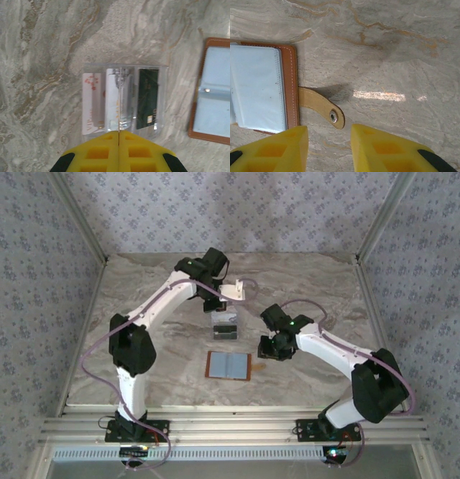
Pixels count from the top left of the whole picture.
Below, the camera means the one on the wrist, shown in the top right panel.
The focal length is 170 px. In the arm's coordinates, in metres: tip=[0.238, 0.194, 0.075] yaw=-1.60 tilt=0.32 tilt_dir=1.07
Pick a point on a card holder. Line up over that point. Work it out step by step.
Card holder: pixel (254, 81)
Where the gripper would land: (349, 88)
Gap right in the picture: about -0.089 m
Gap up in the picture: about 0.002 m
Picture right, in the arm's axes = (cos(yaw), sin(yaw)) = (cos(-1.60), sin(-1.60)) = (-0.029, -1.000)
Picture up, in the arm's axes = (-sin(yaw), cos(yaw)) = (1.000, -0.029)
Move = gap right * picture right + gap up * picture up = -0.089 * (-0.029, -1.000) + 0.002 * (1.000, -0.029) = (0.005, 0.089) m
New position = tip + move = (0.238, 0.194) + (0.005, 0.089) = (0.243, 0.283) m
Length of the move = sqrt(0.005^2 + 0.089^2) = 0.089 m
Lined up before moving (within 0.02 m)? 0.089 >= 0.02, so no
